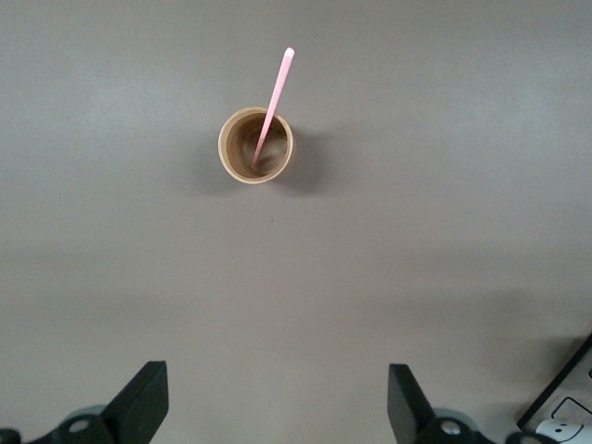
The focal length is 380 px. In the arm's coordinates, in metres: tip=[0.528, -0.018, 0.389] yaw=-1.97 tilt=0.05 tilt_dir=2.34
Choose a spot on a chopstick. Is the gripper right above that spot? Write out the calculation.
Chopstick: at (275, 96)
Where the gripper would land: (301, 232)
Offset right in the image ≈ -0.021 m
Offset up in the image ≈ 0.160 m
Image right, in the arm's axes = (cos(yaw), sin(yaw)) = (cos(-1.97), sin(-1.97)) = (-0.389, -0.921)
Image up, in the arm's axes = (-sin(yaw), cos(yaw)) = (0.921, -0.389)
Move = offset right * image right + offset up * image up = -0.021 * (-0.389, -0.921) + 0.160 * (0.921, -0.389) = (0.156, -0.043) m
Target = tip + move = (0.528, -0.018) + (0.156, -0.043) = (0.684, -0.061) m
Distance to move = sqrt(0.156^2 + (-0.043)^2) = 0.162 m
Lined up (within 0.02 m)? 0.162 >= 0.02, so no
